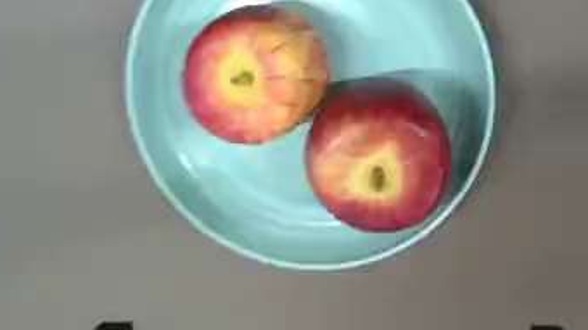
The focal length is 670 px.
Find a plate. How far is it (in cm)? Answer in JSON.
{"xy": [386, 6], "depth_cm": 35.8}
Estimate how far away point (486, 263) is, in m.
0.401
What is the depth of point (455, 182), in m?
0.371
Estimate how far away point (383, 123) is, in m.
0.317
